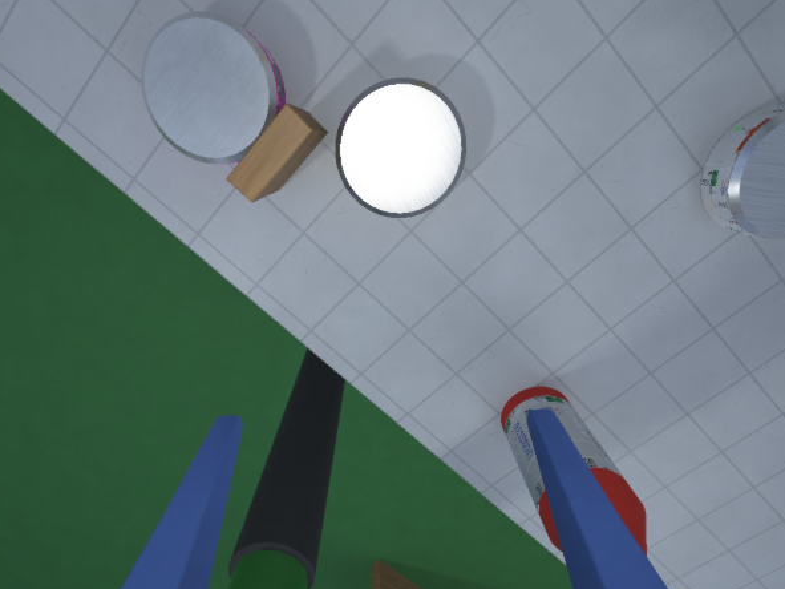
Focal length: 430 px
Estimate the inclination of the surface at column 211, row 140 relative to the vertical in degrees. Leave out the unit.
90

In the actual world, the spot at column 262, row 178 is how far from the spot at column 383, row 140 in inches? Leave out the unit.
3.2

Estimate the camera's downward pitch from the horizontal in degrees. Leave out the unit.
71

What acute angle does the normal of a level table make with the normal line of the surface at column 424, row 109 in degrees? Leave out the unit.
0

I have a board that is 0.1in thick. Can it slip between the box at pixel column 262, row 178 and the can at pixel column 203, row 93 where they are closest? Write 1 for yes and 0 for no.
1

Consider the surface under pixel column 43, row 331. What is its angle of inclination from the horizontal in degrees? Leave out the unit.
0

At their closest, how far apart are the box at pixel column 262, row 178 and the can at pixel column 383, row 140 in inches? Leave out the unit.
0.3

